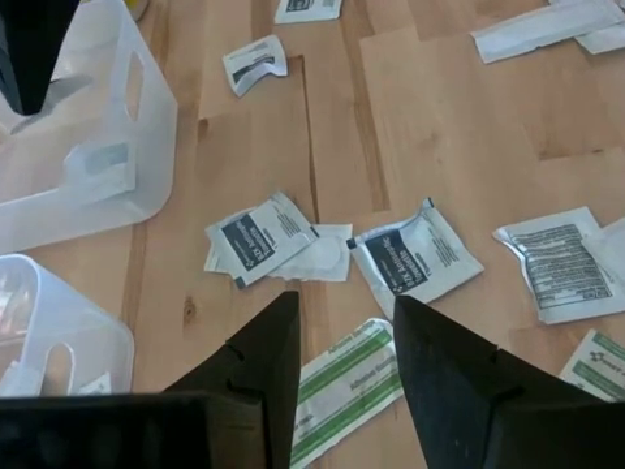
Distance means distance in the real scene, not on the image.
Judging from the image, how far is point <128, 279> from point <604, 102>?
Close to 315 mm.
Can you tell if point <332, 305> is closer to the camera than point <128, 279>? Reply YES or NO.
YES
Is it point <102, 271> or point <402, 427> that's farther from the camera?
Point <102, 271> is more distant.
